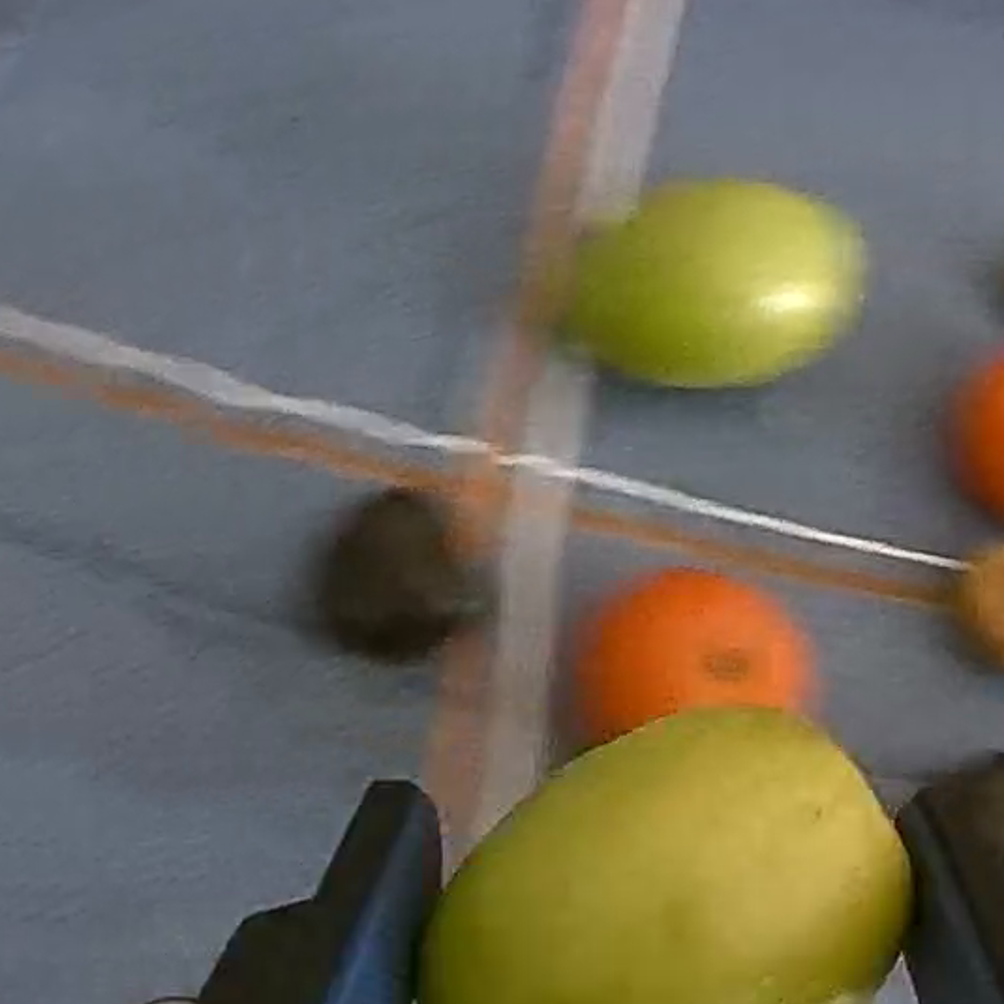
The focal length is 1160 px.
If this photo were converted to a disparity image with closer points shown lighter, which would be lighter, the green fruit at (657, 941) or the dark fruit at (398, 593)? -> the green fruit
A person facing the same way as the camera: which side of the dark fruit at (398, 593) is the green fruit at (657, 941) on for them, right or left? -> right
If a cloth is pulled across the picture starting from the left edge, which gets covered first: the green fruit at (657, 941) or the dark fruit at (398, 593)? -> the dark fruit
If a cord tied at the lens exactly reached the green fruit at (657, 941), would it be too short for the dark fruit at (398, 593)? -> yes
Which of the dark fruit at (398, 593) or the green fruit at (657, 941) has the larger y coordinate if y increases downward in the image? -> the green fruit
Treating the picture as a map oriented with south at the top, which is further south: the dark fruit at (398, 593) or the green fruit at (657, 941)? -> the dark fruit
